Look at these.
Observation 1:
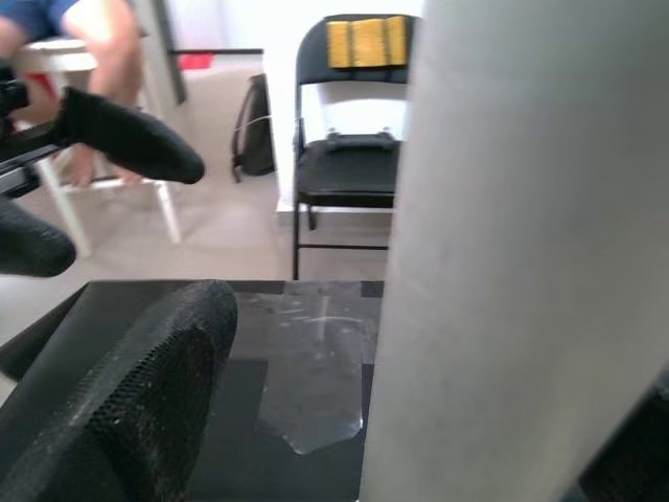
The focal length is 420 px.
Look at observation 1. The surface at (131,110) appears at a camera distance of 20.1cm.
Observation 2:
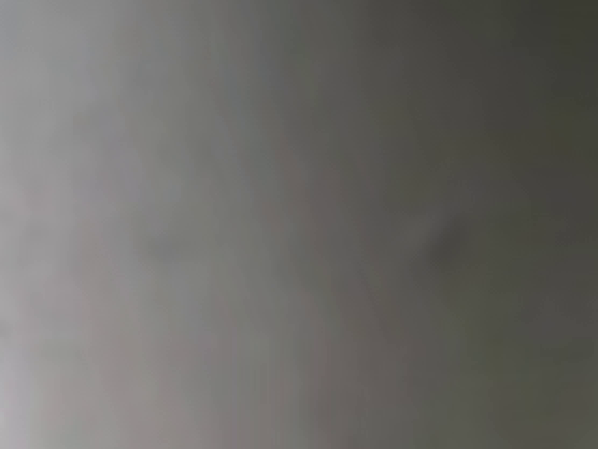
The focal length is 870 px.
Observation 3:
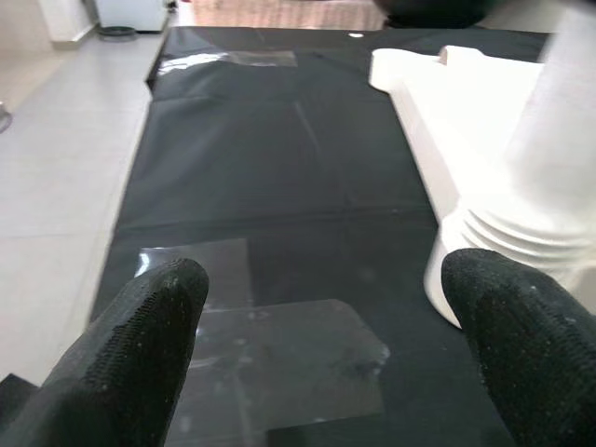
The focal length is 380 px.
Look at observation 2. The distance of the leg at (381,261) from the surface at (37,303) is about 2.1cm.
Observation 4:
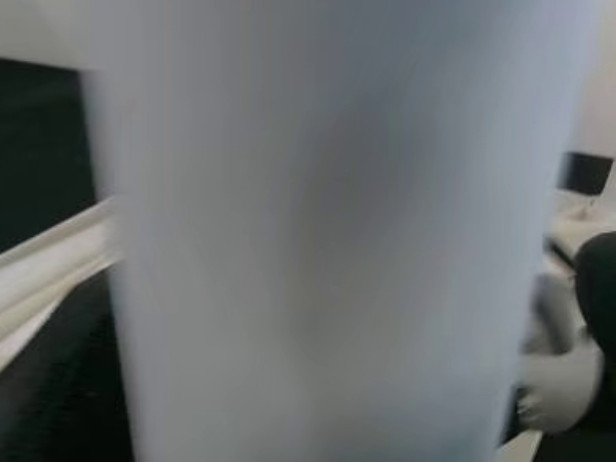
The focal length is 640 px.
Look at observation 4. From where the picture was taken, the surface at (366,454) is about 6.6cm away.
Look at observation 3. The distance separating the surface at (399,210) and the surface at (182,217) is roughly 15.0cm.
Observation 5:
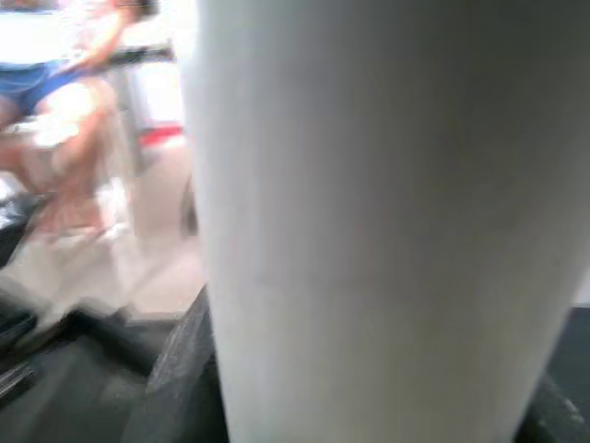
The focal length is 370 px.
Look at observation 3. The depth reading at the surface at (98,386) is 5.7cm.
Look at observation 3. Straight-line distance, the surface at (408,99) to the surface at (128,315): 34.3cm.
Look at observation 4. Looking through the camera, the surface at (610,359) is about 8.6cm away.
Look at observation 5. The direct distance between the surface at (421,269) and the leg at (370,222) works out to 1.0cm.
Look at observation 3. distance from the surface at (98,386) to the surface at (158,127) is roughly 34.2cm
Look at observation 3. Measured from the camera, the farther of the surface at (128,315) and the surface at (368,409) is the surface at (368,409).
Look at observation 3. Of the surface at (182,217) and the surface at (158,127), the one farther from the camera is the surface at (158,127).
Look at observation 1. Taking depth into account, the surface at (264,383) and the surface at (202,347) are 20.8cm apart.
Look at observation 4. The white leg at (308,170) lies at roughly 5.9cm from the camera.
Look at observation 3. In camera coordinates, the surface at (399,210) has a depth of 26.8cm.
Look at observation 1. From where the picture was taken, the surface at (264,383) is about 27.0cm away.
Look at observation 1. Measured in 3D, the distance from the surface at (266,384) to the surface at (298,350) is 3.4cm.
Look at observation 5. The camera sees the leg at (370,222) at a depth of 4.7cm.
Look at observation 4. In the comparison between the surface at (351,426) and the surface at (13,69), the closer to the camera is the surface at (351,426).
